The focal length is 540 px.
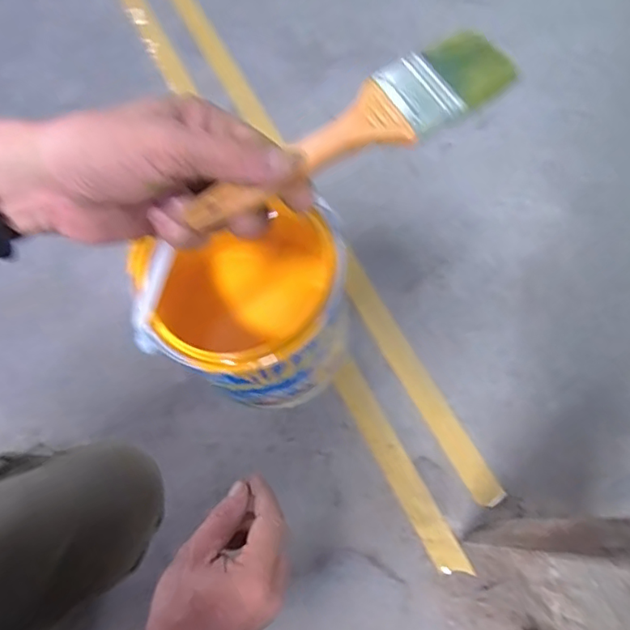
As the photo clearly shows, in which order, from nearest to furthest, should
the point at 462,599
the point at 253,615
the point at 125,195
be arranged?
the point at 125,195 → the point at 253,615 → the point at 462,599

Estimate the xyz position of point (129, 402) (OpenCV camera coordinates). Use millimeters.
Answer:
(-311, 147, 897)

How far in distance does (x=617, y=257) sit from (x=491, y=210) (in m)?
0.25

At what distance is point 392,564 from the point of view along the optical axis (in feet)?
2.63

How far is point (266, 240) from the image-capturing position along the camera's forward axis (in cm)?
53.7

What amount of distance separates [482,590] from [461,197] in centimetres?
68.1

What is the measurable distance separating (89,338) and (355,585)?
0.60m

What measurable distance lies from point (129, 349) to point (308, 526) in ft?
1.39

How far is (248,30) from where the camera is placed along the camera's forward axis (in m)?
1.33

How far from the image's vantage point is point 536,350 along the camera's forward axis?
0.94 m

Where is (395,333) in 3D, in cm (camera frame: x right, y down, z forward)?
(14.2, 3.2, 94.5)

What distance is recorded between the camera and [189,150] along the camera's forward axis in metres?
0.25

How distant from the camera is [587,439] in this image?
0.87 m

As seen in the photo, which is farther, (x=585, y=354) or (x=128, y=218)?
(x=585, y=354)

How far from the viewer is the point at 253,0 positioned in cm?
133.5

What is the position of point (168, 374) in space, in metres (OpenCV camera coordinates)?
(-0.250, 0.102, 0.916)

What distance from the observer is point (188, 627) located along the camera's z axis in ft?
1.13

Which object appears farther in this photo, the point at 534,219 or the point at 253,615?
the point at 534,219

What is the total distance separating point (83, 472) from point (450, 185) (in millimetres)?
838

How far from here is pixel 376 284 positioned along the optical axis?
0.98 meters

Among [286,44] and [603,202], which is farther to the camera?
[286,44]

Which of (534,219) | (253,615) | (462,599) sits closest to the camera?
(253,615)

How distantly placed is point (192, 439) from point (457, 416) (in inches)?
17.24
